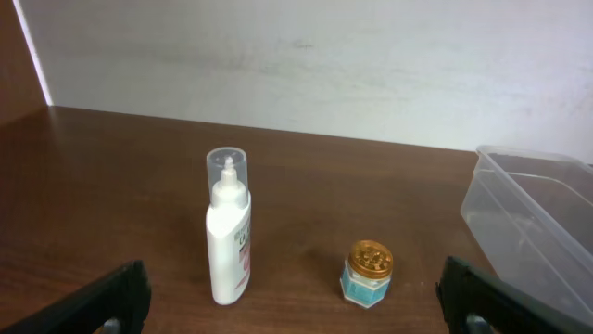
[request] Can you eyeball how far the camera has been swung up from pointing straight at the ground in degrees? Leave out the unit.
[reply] 61
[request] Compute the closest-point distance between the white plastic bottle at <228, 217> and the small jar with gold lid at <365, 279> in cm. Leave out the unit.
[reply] 8.4
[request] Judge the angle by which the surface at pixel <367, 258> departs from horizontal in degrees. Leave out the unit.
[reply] 9
